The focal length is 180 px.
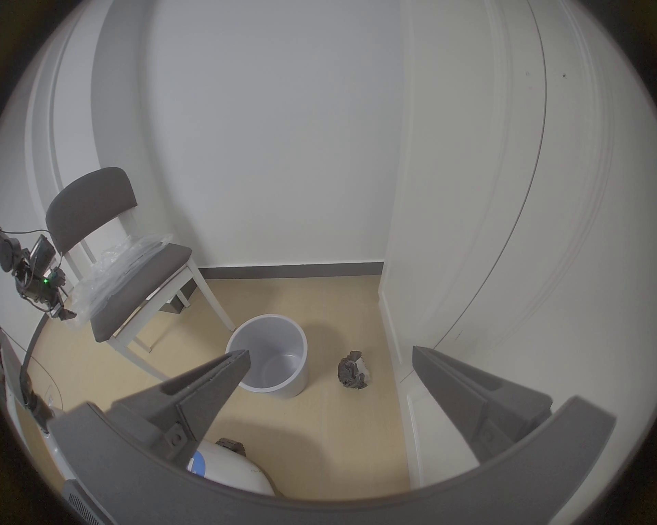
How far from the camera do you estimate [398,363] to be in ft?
1.622

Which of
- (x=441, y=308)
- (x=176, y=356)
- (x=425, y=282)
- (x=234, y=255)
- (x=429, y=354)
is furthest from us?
(x=234, y=255)

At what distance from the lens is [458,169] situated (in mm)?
212

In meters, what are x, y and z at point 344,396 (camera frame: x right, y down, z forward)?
(0.055, 0.450, 0.506)

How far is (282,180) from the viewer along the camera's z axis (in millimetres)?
658

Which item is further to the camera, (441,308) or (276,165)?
(276,165)

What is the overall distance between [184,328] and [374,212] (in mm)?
1078

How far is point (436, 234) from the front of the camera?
0.975ft

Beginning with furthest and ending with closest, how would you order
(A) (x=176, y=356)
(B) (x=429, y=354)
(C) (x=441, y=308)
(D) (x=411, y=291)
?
(A) (x=176, y=356) → (D) (x=411, y=291) → (C) (x=441, y=308) → (B) (x=429, y=354)

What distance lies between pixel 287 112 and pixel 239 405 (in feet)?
3.406

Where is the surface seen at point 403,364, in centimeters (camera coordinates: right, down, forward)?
(21.9, 29.3, 44.6)

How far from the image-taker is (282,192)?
2.261 feet

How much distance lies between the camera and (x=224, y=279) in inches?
38.92

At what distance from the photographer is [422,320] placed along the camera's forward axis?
356mm

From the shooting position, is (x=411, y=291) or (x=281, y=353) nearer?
(x=411, y=291)

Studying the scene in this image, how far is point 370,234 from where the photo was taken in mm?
817

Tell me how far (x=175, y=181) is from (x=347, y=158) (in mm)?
779

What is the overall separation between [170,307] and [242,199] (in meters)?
0.695

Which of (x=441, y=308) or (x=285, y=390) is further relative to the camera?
(x=285, y=390)

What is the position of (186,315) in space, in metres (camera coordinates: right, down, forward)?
(-0.756, 0.282, 0.765)

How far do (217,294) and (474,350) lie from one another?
1.091m

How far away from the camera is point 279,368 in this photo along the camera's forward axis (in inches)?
22.88

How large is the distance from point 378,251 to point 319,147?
55.7 cm
